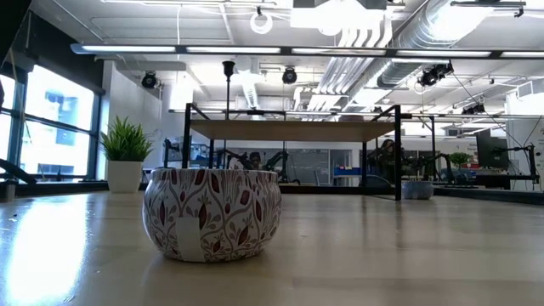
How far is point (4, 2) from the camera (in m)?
0.365
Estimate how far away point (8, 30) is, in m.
0.380
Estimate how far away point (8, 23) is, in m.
0.378
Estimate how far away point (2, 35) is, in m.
0.376
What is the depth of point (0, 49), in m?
0.380
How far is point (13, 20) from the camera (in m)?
0.381
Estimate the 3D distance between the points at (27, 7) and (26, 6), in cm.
0.1
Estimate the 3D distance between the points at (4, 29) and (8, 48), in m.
0.025
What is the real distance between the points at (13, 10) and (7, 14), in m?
0.010
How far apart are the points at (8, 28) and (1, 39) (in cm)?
1.8
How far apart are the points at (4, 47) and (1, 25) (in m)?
0.029
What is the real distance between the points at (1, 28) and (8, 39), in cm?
1.6
